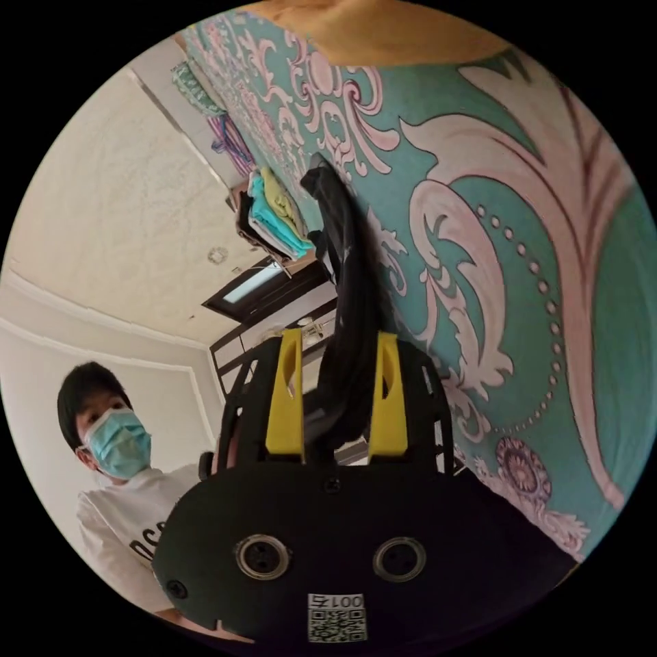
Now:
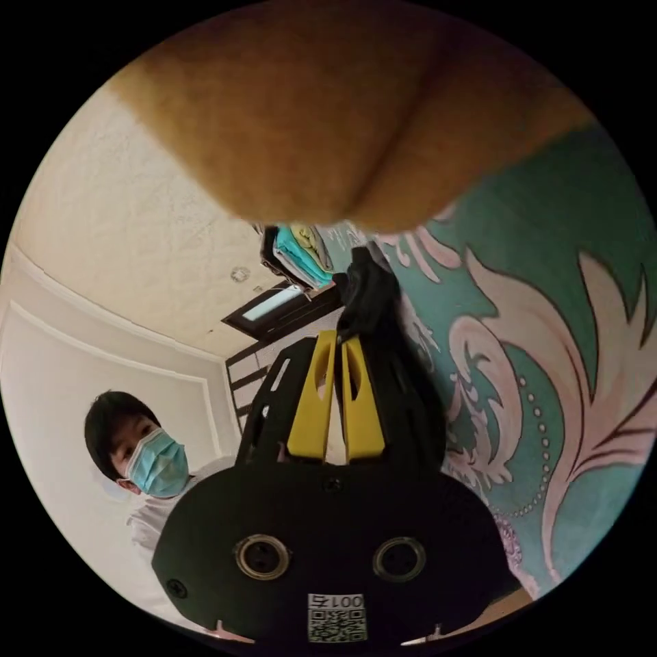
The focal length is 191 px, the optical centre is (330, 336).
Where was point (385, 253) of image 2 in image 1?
[348, 173]
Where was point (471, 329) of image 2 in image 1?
[425, 195]
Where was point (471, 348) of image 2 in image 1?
[429, 219]
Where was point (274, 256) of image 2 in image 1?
[250, 226]
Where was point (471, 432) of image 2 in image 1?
[452, 337]
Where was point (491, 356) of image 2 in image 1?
[447, 209]
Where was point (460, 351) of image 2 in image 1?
[422, 233]
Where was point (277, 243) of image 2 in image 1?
[252, 213]
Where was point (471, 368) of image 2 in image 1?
[435, 244]
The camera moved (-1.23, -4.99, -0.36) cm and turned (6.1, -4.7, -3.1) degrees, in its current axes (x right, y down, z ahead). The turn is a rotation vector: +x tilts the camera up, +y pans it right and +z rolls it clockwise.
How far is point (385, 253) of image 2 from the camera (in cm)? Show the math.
Same point in image 1: (348, 173)
Lens distortion: too large to triangulate
Estimated depth ≈ 13.5 cm
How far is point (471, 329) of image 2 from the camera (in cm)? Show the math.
Same point in image 1: (425, 195)
Lens distortion: too large to triangulate
Estimated depth ≈ 7.2 cm
